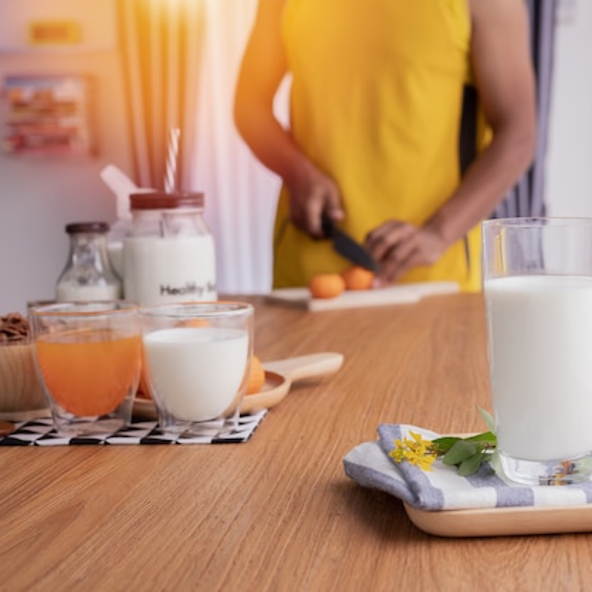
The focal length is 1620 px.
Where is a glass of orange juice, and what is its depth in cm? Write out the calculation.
Location: (88, 362)
Opposite edges: (81, 303), (94, 435)
Size in the image = √((94 - 81)² + (435 - 303)²) = 133 px
True size ≈ 8.8 cm
Depth = focal length · true size / size in the image = 1620 · 8.8 / 133 = 107.2 cm
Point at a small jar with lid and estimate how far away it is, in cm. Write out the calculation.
Location: (168, 250)
Opposite edges: (165, 193), (172, 301)
Size in the image = √((172 - 165)² + (301 - 193)²) = 108 px
True size ≈ 9.3 cm
Depth = focal length · true size / size in the image = 1620 · 9.3 / 108 = 139.5 cm
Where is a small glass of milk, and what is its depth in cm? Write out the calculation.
Location: (548, 342)
Opposite edges: (548, 217), (548, 484)
Size in the image = 484 - 217 = 267 px
True size ≈ 14.7 cm
Depth = focal length · true size / size in the image = 1620 · 14.7 / 267 = 89.2 cm
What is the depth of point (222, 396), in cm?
107.7
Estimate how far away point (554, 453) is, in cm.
88.9
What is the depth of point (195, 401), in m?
1.07
